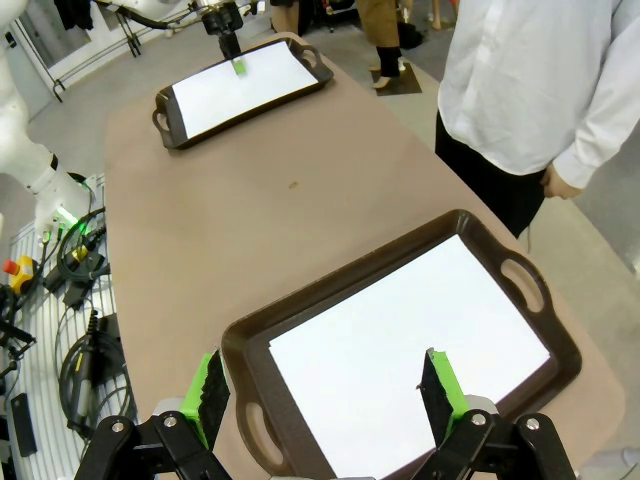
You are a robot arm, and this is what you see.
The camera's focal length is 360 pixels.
A string stretched from pixel (x=351, y=154) to the single sheet at (x=400, y=351) would measure 353 millimetres.
Of the single sheet at (x=400, y=351) and pixel (x=102, y=151), the one in front from the camera's view is the single sheet at (x=400, y=351).
The camera sees pixel (x=444, y=243) at a depth of 490 millimetres.
Relative to the camera, pixel (x=569, y=202) sits at a depth of 1422 millimetres.
In this image, the depth of pixel (x=351, y=154) is roughly 617 millimetres.
